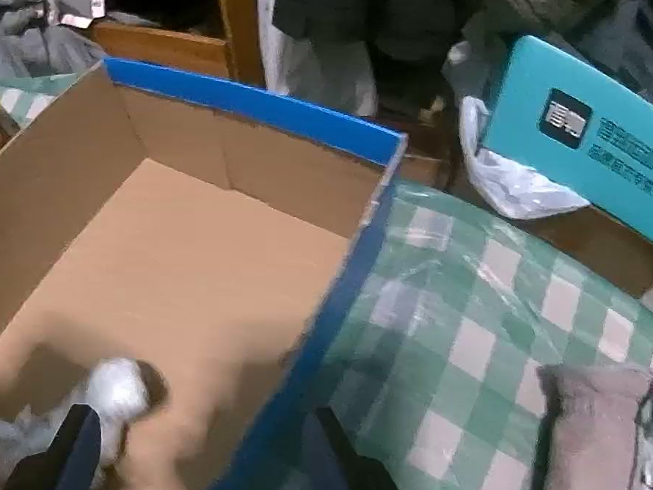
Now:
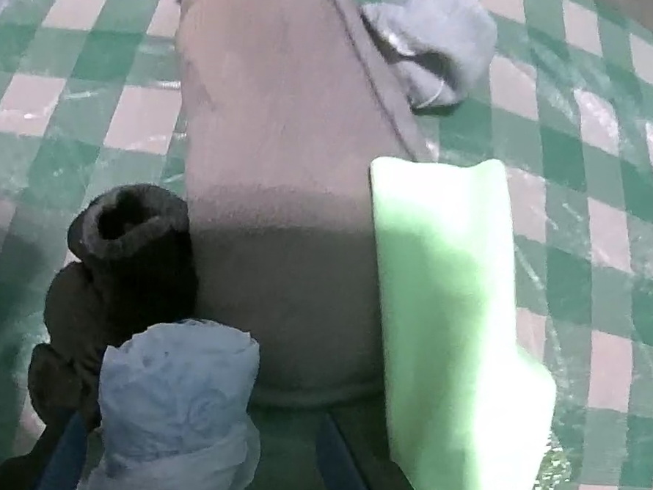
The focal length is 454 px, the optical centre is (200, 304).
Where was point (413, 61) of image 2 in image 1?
[649, 489]
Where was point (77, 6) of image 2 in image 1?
[474, 349]
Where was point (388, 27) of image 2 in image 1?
[649, 469]
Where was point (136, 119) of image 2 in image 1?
[500, 484]
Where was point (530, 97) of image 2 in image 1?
out of view
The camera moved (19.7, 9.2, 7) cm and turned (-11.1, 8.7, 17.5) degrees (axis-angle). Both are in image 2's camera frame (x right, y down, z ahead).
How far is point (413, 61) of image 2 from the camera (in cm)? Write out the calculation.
Same point in image 1: (649, 489)
Lens distortion: too large to triangulate
Estimated depth: about 15.2 cm
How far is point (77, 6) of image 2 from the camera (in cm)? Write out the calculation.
Same point in image 1: (474, 349)
Lens distortion: too large to triangulate
Estimated depth: about 20.2 cm
